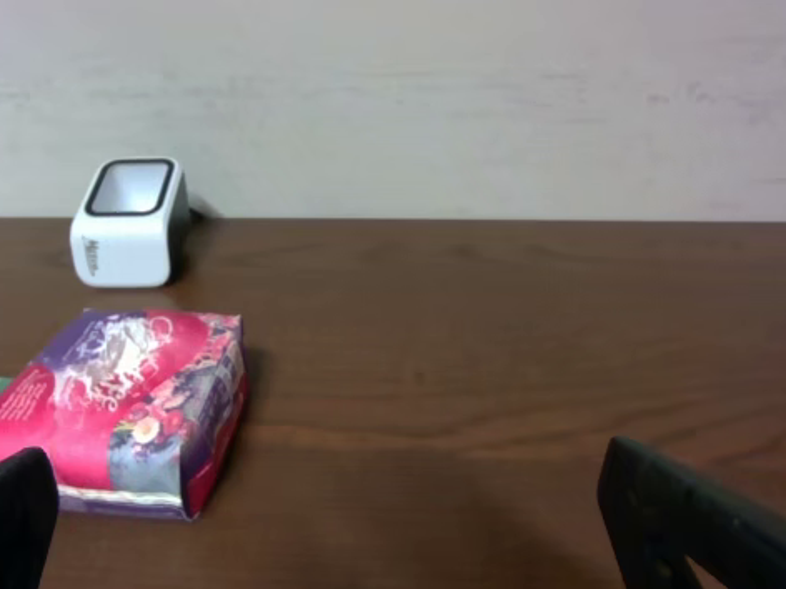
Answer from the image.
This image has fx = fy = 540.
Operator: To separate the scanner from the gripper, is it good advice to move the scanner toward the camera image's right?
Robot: no
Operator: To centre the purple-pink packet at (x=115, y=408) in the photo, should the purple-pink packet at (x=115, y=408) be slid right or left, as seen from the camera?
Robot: right
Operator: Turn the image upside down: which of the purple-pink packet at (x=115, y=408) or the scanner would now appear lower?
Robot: the scanner
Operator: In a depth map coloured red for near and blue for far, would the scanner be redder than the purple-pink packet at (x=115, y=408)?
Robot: no
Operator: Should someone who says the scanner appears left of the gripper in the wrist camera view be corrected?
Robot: no
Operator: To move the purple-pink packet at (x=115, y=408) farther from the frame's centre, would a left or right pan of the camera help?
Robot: right
